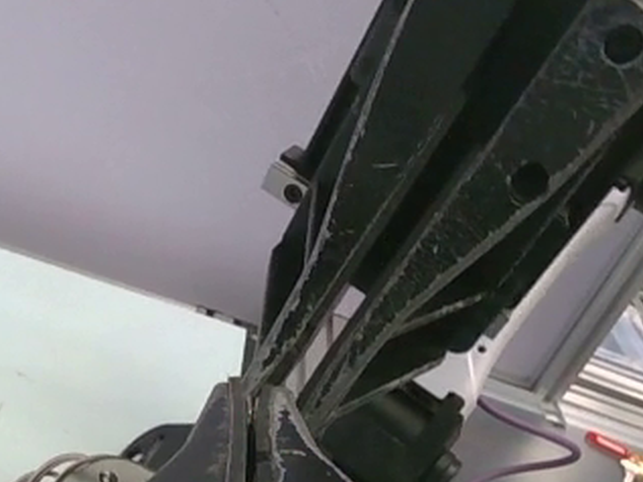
Of the point at (412, 84) and the point at (124, 215), which lies nearer to the camera?
=> the point at (412, 84)
Need depth of the point at (197, 51) from the camera.
=> 28.7 in
I'm wondering how far the point at (102, 294) is from the point at (67, 306).
=> 1.7 in
How far into the scene is the point at (232, 229), counting from the camera?
=> 31.7 in
Depth of the point at (151, 118) from the viewer?
=> 29.6 in
How far from the camera would you say the point at (102, 294) is?
=> 28.3 in
